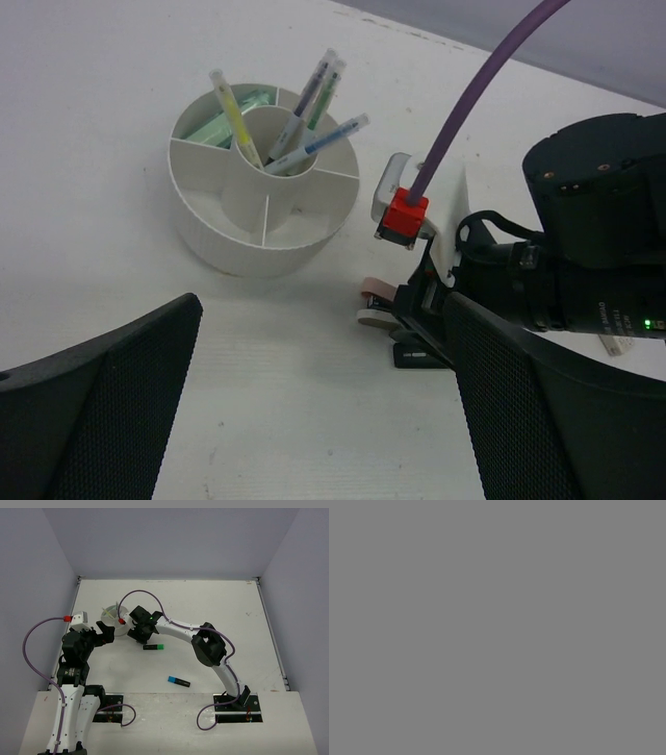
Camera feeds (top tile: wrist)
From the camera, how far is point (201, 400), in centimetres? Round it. approx. 32 cm
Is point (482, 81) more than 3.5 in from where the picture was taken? yes
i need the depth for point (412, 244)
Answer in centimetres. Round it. approx. 24 cm
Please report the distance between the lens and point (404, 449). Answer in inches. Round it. approx. 14 in
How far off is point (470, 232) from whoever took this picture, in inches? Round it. approx. 11 in
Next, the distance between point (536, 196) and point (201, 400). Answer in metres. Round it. approx. 0.28 m
